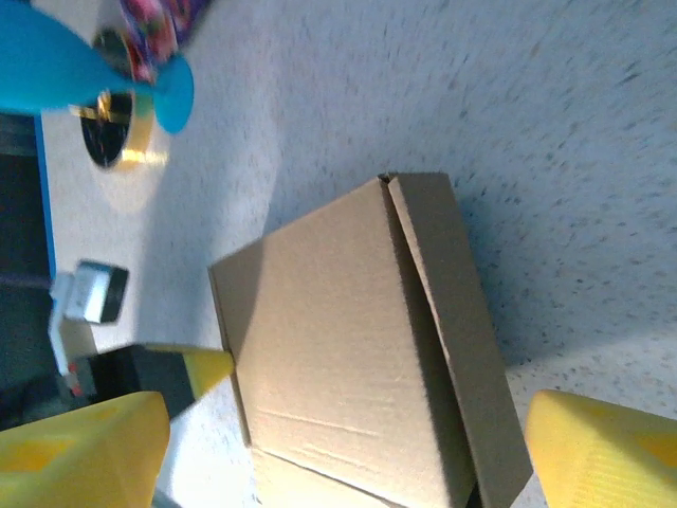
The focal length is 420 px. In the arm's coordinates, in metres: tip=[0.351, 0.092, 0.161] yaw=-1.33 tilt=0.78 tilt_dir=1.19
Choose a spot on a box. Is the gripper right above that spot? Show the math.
Box: at (339, 350)
Going straight down, the gripper lands at: (530, 315)
Gap right in the picture ≈ -0.071 m
Gap up in the picture ≈ -0.014 m
Picture right, in the arm's axes = (cos(yaw), sin(yaw)) = (cos(-1.33), sin(-1.33)) = (0.238, -0.971)
Picture up, in the arm's axes = (-sin(yaw), cos(yaw)) = (0.971, 0.238)
Move = gap right · picture right + gap up · picture up = -0.071 · (0.238, -0.971) + (-0.014) · (0.971, 0.238) = (-0.030, 0.066) m
Goal = tip + move = (0.351, 0.092) + (-0.030, 0.066) = (0.321, 0.158) m
Length of the move = √((-0.030)² + 0.066²) = 0.072 m
Lined up (within 0.02 m)? 0.072 ≥ 0.02, so no
